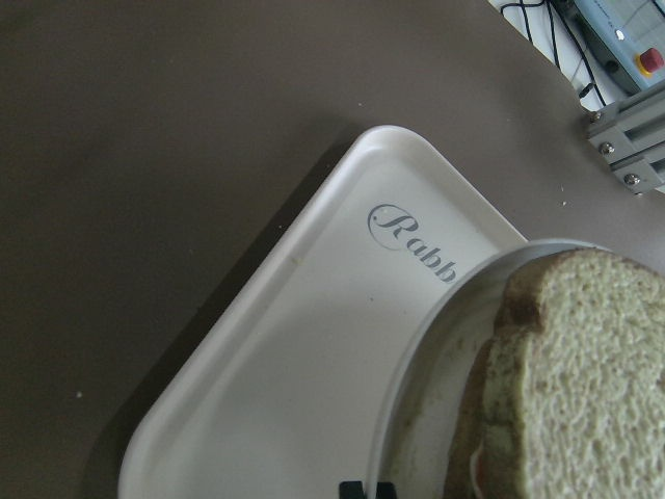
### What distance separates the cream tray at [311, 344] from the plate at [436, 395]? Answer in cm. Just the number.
5.8

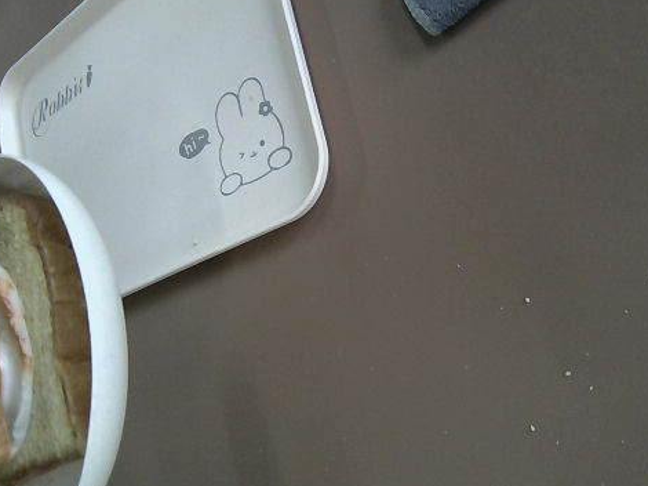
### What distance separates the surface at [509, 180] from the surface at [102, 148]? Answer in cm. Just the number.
31.3

